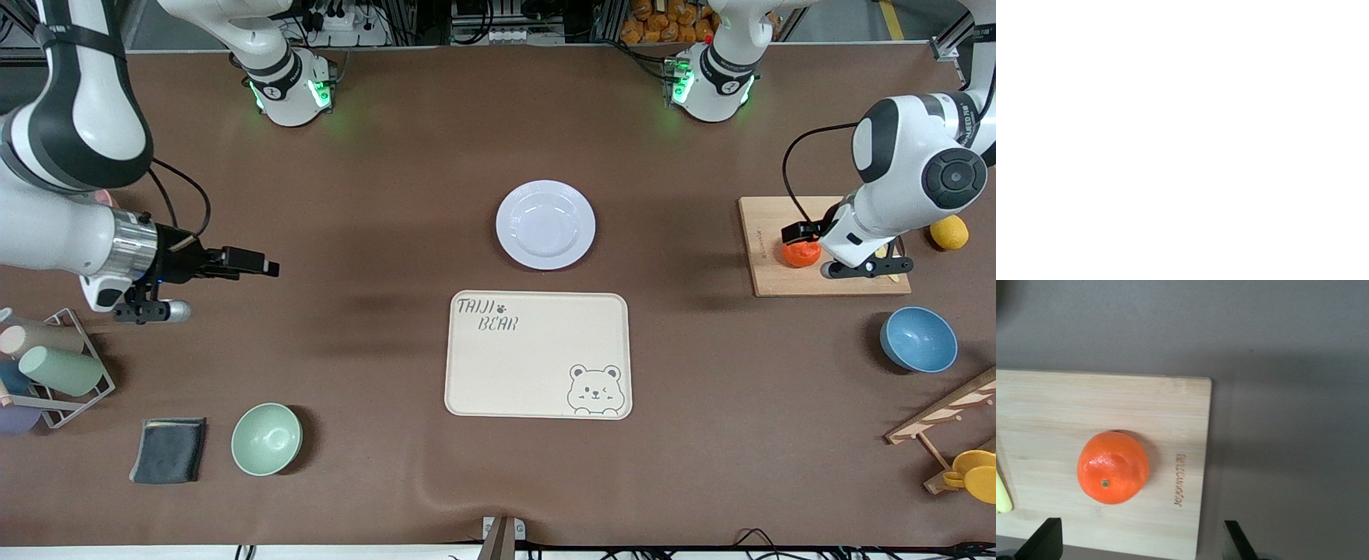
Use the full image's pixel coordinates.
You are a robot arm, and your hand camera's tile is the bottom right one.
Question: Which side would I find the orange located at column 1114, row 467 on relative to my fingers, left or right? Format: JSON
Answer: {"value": "left"}

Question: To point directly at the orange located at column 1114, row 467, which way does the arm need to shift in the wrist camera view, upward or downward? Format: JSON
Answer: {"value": "up"}

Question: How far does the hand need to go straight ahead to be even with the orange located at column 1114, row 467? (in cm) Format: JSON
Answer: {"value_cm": 10.2}

